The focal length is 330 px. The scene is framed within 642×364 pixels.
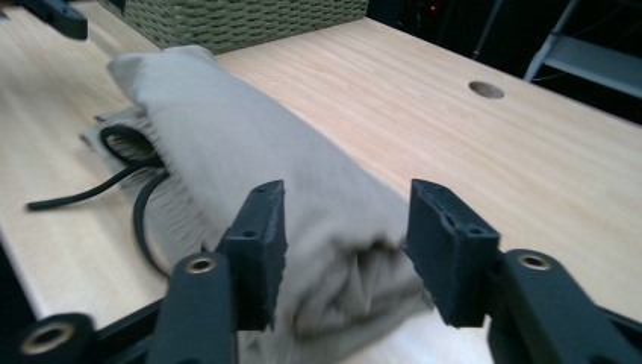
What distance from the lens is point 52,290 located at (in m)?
0.190

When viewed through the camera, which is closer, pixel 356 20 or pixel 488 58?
pixel 356 20

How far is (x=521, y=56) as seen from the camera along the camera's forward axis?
6.374ft

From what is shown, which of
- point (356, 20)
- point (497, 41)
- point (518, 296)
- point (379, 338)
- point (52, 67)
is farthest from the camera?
point (497, 41)

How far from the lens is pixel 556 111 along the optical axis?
0.435 metres

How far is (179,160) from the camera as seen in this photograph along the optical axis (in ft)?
0.700

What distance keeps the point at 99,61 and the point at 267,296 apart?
17.31 inches

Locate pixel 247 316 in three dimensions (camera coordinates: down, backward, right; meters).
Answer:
(0.030, -0.073, -0.016)

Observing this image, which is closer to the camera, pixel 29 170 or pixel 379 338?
pixel 379 338

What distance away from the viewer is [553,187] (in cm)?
31.6

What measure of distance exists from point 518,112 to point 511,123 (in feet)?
0.125

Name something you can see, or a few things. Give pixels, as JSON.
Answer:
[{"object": "cloth", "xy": [250, 144]}]

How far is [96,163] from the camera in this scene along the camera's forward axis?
268mm

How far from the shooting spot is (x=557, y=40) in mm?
1720

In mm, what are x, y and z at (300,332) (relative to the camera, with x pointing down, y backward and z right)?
(83, -181, -11)

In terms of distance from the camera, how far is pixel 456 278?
0.073m

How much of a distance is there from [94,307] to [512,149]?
1.288 ft

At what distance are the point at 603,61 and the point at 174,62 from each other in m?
2.120
